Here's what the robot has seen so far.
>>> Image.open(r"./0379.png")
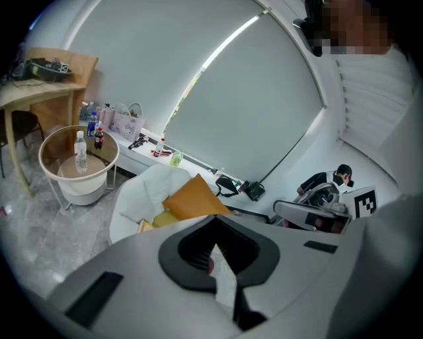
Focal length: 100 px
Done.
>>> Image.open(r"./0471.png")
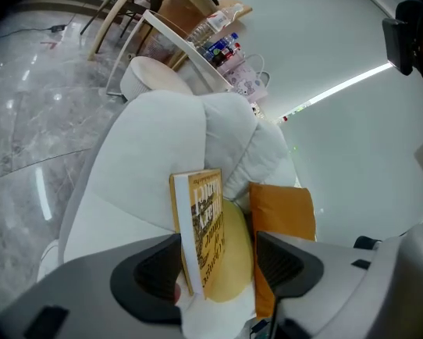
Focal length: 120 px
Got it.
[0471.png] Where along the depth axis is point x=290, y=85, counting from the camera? Roughly 74.2 centimetres
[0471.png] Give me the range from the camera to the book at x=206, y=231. Roughly 17.7 centimetres
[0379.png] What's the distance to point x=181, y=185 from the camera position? Roughly 79.8 centimetres
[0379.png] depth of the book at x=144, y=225 Roughly 45.4 centimetres
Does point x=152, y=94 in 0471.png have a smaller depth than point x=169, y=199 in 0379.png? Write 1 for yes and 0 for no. 1
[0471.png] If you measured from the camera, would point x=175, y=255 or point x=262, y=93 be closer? Point x=175, y=255
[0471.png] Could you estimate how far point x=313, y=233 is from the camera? Roughly 37.9 centimetres
